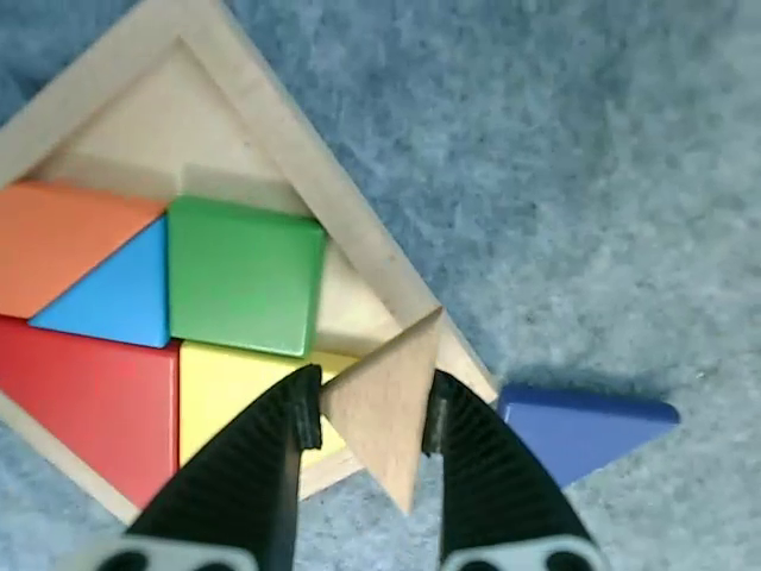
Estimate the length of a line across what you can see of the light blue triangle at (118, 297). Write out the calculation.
True span ≈ 2.4 cm
Edge pixels: (95, 268), (157, 346)
Apparent span = √((157 − 95)² + (346 − 268)²) = 100 px
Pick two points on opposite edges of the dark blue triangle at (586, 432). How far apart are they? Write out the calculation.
True span ≈ 2.5 cm
Edge pixels: (582, 475), (590, 390)
Apparent span = √((590 − 582)² + (475 − 390)²) = 85 px
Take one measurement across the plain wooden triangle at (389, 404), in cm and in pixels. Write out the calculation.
True span ≈ 2.2 cm
Edge pixels: (322, 393), (426, 411)
Apparent span = √((426 − 322)² + (411 − 393)²) = 106 px
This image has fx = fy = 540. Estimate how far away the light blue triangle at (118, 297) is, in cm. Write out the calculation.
Depth = focal length × true span / apparent span = 540 × 2.4 / 100 = 13.0 cm
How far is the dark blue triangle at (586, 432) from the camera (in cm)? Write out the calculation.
Depth = focal length × true span / apparent span = 540 × 2.5 / 85 = 15.9 cm
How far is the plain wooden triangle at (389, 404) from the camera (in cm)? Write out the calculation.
Depth = focal length × true span / apparent span = 540 × 2.2 / 106 = 11.2 cm
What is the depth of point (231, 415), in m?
0.146
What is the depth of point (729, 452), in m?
0.160
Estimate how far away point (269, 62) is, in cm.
11.7
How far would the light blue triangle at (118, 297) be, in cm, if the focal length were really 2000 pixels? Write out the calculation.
Depth = focal length × true span / apparent span = 2000 × 2.4 / 100 = 48.0 cm
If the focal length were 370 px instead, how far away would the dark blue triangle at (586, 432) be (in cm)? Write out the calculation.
Depth = focal length × true span / apparent span = 370 × 2.5 / 85 = 10.9 cm
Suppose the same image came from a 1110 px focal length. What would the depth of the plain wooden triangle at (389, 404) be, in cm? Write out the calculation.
Depth = focal length × true span / apparent span = 1110 × 2.2 / 106 = 23.0 cm
